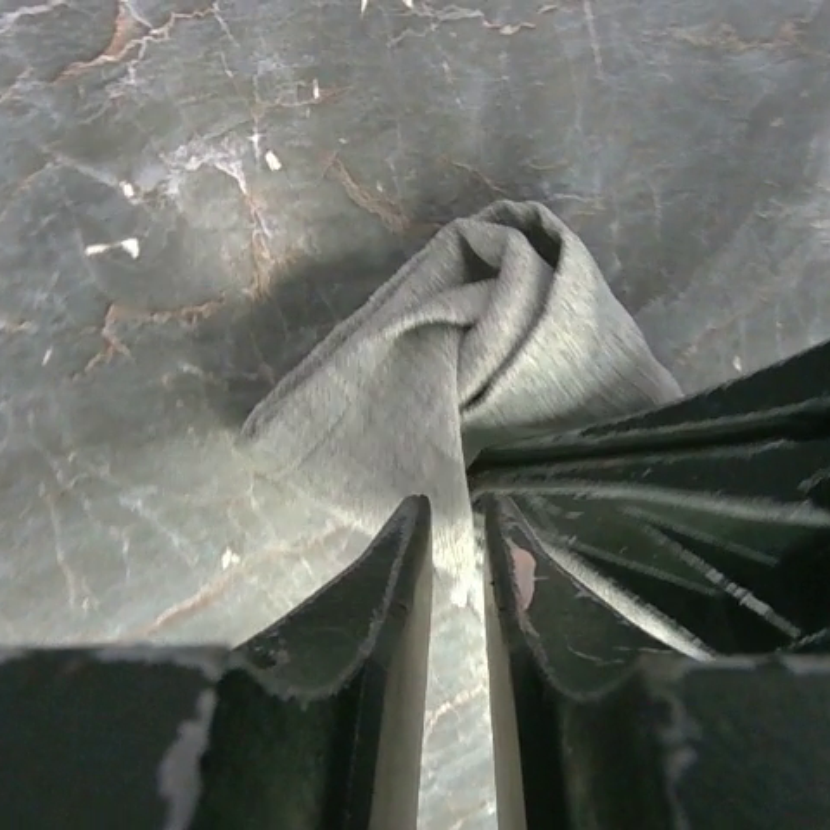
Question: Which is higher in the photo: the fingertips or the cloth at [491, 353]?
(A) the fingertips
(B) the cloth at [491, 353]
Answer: B

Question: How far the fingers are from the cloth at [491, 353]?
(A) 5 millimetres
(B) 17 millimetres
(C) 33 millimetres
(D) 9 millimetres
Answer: C

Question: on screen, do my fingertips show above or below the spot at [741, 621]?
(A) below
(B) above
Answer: B

